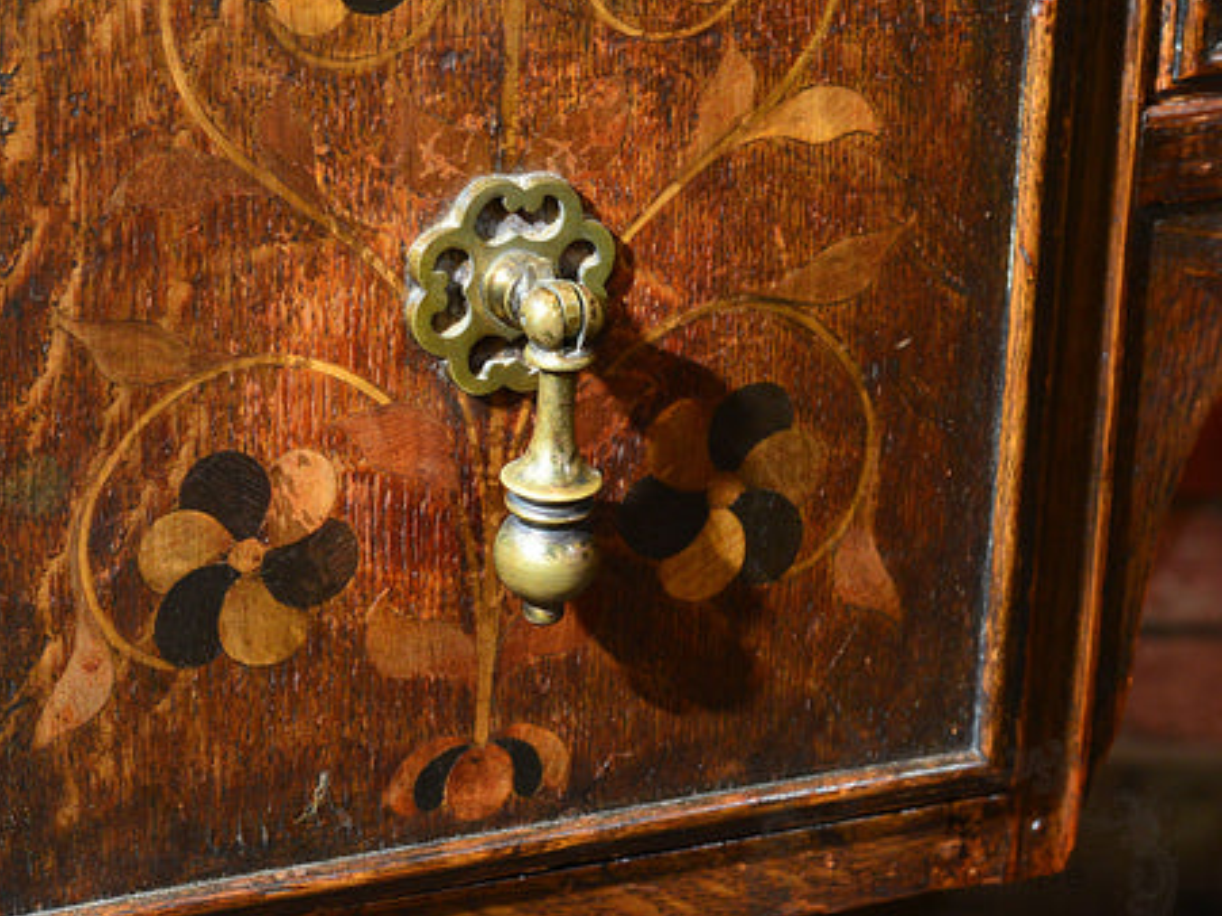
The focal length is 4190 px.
How far does the brass hardware at 524,340 extend at its longest?

Approx. 8.6 cm

From this vantage point, how far off is the brass hardware at 524,340?

Approx. 82.5 cm

